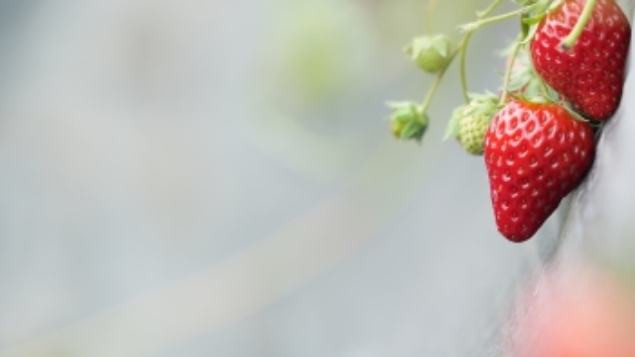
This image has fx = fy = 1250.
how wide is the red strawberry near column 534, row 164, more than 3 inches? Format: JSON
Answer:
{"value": false}
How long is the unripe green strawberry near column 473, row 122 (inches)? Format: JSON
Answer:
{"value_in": 0.7}
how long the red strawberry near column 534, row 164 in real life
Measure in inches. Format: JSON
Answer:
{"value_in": 1.6}
